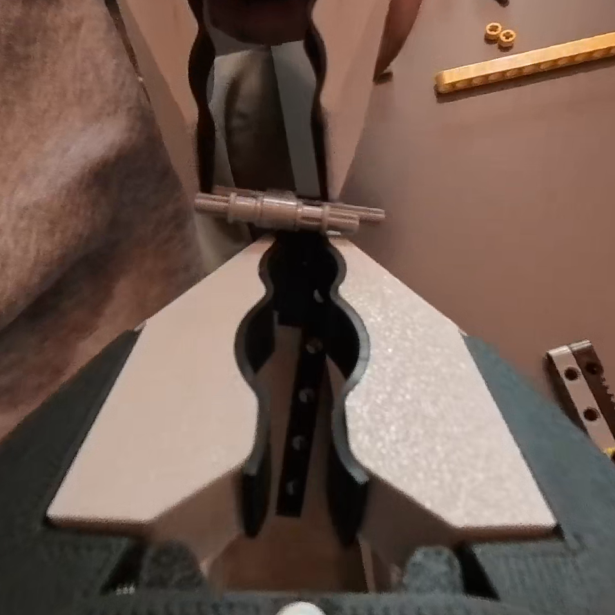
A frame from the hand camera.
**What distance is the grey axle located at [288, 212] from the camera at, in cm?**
About 12.3 cm.

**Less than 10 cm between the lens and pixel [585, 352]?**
No

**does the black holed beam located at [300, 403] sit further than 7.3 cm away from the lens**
Yes

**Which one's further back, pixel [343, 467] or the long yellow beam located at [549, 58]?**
I think the long yellow beam located at [549, 58].

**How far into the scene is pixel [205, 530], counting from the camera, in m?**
It's 0.070 m away.

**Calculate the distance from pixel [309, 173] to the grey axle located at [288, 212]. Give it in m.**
The distance is about 0.143 m.

